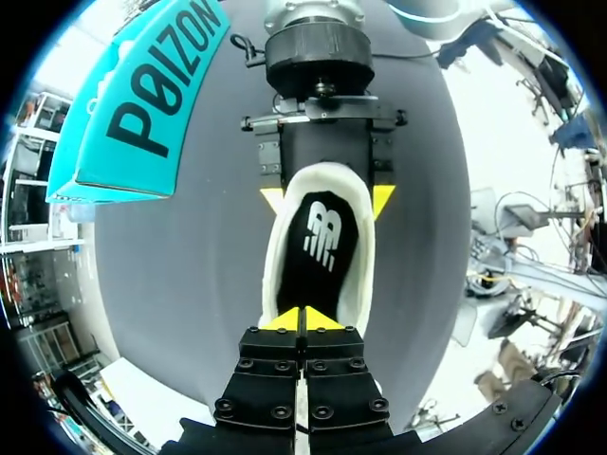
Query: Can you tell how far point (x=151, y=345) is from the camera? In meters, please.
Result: 0.256
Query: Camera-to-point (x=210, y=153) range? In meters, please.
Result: 0.227
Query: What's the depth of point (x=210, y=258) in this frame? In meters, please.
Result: 0.231
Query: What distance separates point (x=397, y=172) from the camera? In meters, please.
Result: 0.205
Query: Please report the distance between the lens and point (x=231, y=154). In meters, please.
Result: 0.224
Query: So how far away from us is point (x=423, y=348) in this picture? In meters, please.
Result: 0.206
